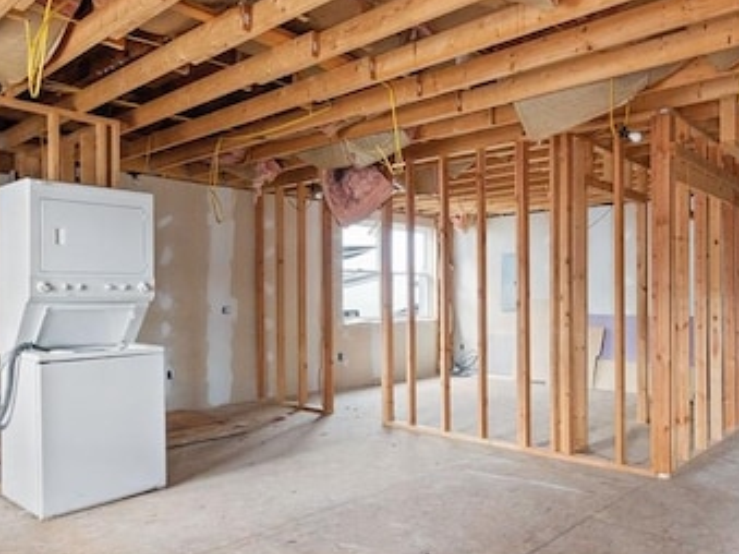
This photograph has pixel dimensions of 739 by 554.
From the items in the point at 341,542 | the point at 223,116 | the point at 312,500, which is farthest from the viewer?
the point at 223,116

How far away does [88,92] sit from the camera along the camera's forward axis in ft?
13.5

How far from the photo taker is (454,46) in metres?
2.96

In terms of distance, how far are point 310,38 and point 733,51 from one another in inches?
78.9

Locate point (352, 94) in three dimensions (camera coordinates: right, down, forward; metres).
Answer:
(-0.09, -1.16, 4.15)

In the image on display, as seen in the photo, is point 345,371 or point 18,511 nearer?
point 18,511

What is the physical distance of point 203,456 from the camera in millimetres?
4750

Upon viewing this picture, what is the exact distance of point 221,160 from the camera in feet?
19.6

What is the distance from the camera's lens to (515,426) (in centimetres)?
534

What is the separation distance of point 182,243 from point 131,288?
2.49 meters

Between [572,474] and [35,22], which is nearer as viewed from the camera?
[35,22]

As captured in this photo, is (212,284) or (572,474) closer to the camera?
(572,474)

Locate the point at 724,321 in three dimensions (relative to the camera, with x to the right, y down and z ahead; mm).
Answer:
(2680, 336, 4525)

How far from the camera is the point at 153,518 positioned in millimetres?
3548

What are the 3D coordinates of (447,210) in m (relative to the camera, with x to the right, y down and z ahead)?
(0.67, -0.55, 5.22)

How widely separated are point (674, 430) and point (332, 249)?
3.88 m

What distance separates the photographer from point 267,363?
22.8 feet

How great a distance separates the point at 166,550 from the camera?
10.2ft

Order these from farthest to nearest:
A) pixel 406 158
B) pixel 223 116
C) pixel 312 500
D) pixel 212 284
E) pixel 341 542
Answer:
1. pixel 212 284
2. pixel 406 158
3. pixel 223 116
4. pixel 312 500
5. pixel 341 542

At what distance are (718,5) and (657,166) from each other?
159 cm

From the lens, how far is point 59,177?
14.5 feet

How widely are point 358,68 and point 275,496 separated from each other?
2.44 meters

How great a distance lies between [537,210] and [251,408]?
165 inches
